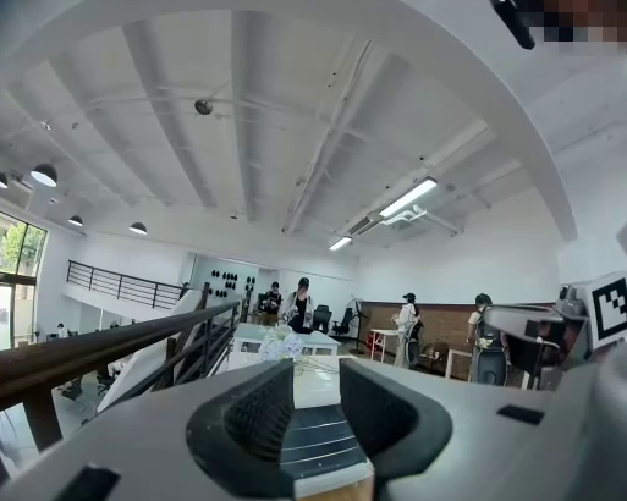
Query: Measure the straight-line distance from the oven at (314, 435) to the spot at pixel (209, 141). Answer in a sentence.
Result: The oven at (314, 435) and the spot at pixel (209, 141) are 4.22 metres apart.
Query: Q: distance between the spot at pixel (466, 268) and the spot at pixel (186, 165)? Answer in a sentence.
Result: The spot at pixel (186, 165) lies at a distance from the spot at pixel (466, 268) of about 6.28 metres.
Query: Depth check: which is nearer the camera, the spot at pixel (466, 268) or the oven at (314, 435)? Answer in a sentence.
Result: The spot at pixel (466, 268) and the oven at (314, 435) differ in depth, and the closer of them is the oven at (314, 435).
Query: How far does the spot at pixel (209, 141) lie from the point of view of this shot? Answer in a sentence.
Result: The range from the camera to the spot at pixel (209, 141) is 3.04 metres.
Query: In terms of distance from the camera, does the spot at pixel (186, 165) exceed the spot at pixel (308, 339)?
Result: Yes
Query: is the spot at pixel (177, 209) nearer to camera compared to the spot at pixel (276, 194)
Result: No
